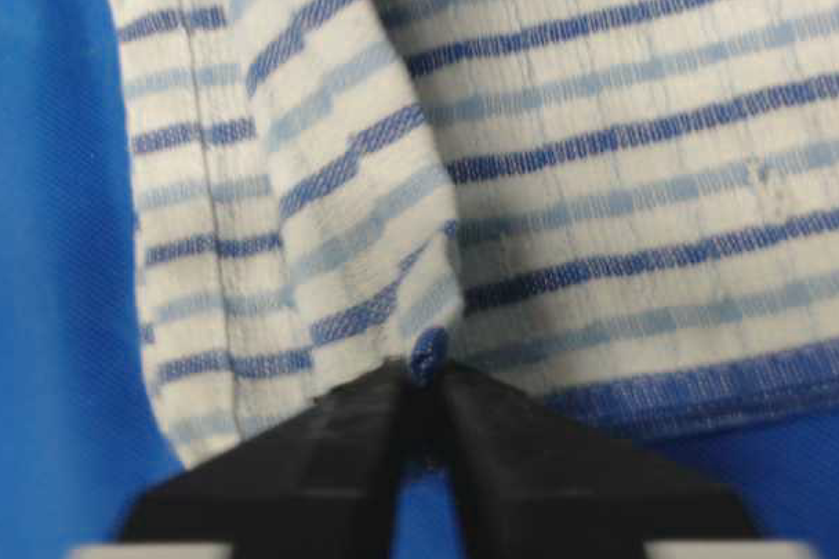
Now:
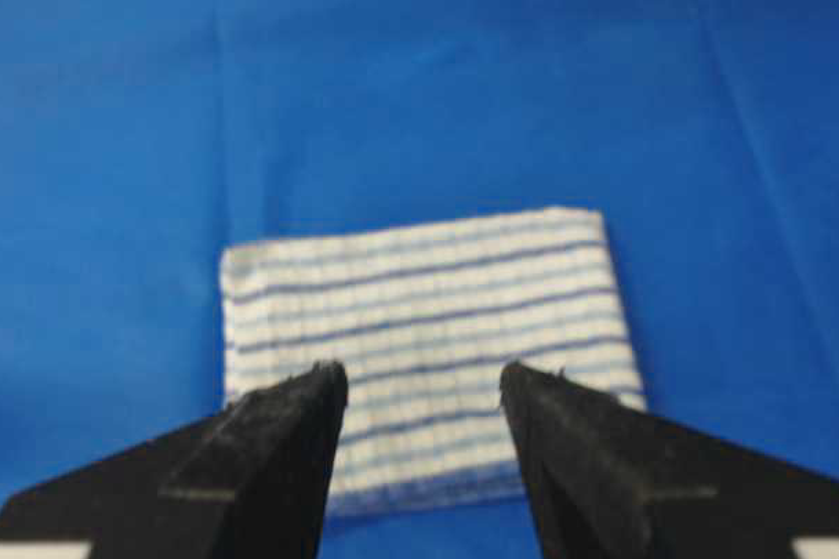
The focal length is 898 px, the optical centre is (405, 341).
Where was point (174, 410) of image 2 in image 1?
[30, 285]
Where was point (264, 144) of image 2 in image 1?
out of view
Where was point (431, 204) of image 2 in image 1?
out of view
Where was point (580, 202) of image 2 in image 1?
out of view
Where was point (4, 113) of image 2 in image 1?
out of view
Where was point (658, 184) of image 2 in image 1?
out of view
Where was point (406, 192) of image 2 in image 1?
out of view
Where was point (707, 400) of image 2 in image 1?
out of view
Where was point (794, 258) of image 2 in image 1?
out of view
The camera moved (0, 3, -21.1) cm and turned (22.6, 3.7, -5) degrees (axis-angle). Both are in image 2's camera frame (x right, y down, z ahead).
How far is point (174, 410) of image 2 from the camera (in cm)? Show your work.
Match in image 1: (30, 285)
Lens distortion: small
Without the rotation = (30, 285) rotated by (-22.6, -3.7, 5) degrees = (-70, 615)
Parallax in x = -70 - 174 = -244 px
Pixels from centre = -70 - 405 = -475 px
Depth = (focal length · move right - pixels from centre · move ahead) / parallax = (898 · 0 - (-475) · (-21.1)) / (-244) = (0 - 10022.5) / (-244) = -10022.5 / (-244) = 41.1 cm
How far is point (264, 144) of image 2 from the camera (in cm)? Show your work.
Match in image 1: out of view, so can't triangulate
Estimated depth ≈ 48.8 cm
